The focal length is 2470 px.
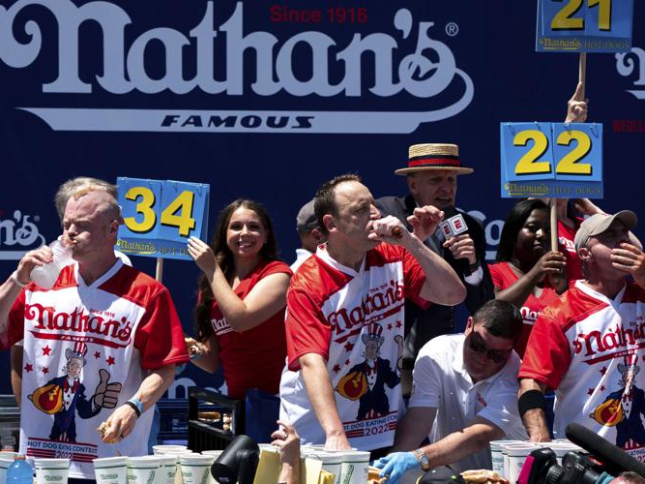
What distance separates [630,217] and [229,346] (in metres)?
2.05

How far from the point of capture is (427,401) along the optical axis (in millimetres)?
8827

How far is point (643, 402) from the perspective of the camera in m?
8.30

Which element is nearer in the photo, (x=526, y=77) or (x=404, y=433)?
(x=404, y=433)

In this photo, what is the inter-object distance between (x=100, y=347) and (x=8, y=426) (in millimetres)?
3891

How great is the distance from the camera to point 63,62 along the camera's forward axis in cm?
1257

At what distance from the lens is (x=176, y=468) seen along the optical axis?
666 centimetres

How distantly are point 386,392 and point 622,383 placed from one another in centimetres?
80

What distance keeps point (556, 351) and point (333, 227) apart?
0.87 metres

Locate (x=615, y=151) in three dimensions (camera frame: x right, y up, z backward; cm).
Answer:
(153, 47, -1291)

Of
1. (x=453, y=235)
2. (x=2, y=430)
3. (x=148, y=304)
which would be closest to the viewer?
(x=148, y=304)

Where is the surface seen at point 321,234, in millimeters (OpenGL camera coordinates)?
(-3, 26, -8766)

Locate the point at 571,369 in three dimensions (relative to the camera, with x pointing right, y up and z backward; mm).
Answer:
(838, -429, -8334)

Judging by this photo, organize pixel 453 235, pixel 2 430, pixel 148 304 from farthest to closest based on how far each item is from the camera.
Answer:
pixel 2 430 → pixel 453 235 → pixel 148 304

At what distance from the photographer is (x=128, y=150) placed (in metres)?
12.6

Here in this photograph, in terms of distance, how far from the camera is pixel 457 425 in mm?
9124

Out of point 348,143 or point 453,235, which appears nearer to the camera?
point 453,235

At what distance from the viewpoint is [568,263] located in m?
11.1

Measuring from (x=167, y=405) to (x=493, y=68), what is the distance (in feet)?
7.99

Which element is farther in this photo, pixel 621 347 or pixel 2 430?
pixel 2 430

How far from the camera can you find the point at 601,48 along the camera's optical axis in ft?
35.4

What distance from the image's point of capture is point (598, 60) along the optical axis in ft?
42.5

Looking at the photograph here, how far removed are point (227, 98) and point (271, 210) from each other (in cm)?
62
